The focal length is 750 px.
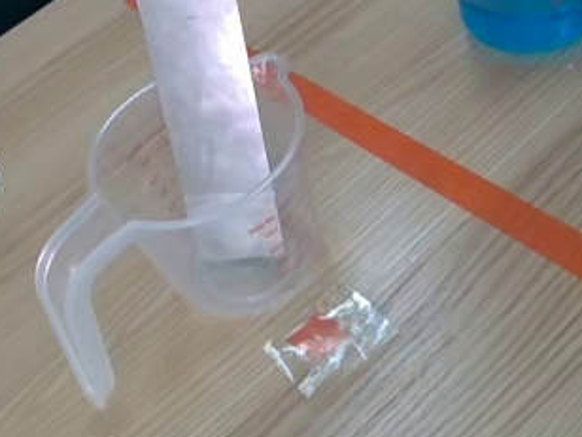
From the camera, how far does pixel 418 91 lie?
410mm

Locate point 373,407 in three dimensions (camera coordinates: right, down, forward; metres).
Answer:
(0.032, 0.074, 0.303)

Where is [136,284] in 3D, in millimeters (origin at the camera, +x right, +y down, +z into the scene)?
(-77, 33, 369)

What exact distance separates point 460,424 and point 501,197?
0.112 meters

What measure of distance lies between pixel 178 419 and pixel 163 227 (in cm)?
9.4

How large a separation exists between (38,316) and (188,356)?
0.089 m

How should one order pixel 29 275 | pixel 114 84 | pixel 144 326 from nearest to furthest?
pixel 144 326 → pixel 29 275 → pixel 114 84

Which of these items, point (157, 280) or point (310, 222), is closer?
point (310, 222)

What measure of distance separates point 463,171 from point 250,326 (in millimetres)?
128

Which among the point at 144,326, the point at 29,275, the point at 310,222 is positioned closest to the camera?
the point at 310,222

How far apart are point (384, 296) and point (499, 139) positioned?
104mm

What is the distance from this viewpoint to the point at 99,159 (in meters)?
0.305

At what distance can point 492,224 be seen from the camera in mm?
344

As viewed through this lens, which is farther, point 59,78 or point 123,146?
point 59,78

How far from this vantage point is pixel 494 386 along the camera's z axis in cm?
29.7

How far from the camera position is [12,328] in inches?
14.58

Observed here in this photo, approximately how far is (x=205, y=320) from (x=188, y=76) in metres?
0.112

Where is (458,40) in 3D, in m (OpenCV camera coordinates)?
(0.095, -0.102, 0.428)

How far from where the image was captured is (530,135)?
372mm

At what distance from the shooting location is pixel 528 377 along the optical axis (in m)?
0.297

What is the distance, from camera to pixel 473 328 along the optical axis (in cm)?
31.4

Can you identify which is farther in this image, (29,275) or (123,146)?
(29,275)

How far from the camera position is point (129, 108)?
326 millimetres
